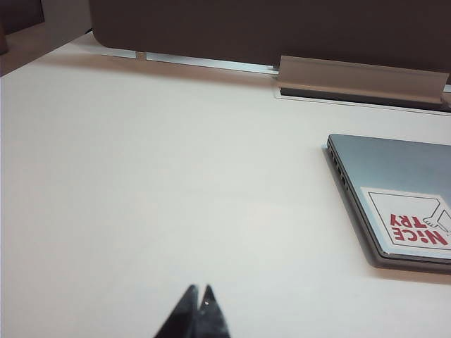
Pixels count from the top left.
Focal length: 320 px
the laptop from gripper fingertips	35 cm.
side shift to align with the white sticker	19 cm to the right.
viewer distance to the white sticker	32 cm.
